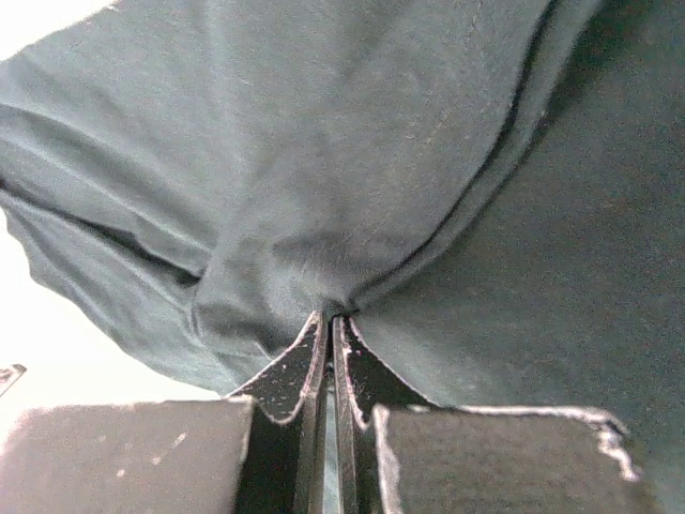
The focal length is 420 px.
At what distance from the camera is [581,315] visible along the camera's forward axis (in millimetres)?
109

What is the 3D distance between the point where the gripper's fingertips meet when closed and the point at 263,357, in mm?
77

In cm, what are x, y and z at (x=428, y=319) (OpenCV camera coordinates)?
(2.9, 2.0, 14.2)

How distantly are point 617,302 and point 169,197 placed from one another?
201 millimetres

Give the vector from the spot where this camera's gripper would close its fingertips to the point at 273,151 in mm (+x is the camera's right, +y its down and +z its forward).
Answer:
(-21, -60, 3)

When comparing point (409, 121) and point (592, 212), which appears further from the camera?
point (409, 121)

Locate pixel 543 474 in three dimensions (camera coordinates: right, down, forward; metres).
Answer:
(0.015, 0.016, 0.030)

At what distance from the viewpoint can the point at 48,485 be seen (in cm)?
2.9

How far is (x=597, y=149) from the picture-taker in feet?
0.30

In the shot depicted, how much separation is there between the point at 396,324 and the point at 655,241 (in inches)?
3.26

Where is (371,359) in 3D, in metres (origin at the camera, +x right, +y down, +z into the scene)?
(0.007, 0.023, 0.098)

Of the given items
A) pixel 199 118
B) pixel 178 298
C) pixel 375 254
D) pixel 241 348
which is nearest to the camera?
pixel 375 254

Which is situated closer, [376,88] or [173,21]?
[376,88]

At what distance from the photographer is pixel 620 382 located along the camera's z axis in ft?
0.37

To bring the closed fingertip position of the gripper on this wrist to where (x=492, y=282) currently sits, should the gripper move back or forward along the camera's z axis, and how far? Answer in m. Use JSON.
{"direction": "back", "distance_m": 0.028}

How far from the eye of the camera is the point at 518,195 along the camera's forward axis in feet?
0.34

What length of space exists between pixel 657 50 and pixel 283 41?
0.10m

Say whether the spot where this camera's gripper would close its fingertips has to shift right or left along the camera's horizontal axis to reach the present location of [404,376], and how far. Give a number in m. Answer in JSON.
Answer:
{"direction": "right", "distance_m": 0.028}

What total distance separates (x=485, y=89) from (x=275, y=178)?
0.08m

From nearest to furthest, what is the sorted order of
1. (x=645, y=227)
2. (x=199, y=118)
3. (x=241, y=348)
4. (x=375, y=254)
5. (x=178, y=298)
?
(x=645, y=227) < (x=375, y=254) < (x=199, y=118) < (x=241, y=348) < (x=178, y=298)

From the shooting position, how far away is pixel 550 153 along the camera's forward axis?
96mm

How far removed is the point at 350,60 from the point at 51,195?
1.080 ft

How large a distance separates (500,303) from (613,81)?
63 millimetres

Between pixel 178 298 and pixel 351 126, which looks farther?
pixel 178 298

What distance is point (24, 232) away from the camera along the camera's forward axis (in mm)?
466

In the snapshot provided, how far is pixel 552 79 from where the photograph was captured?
9.0 centimetres

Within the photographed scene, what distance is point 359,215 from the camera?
14.0cm
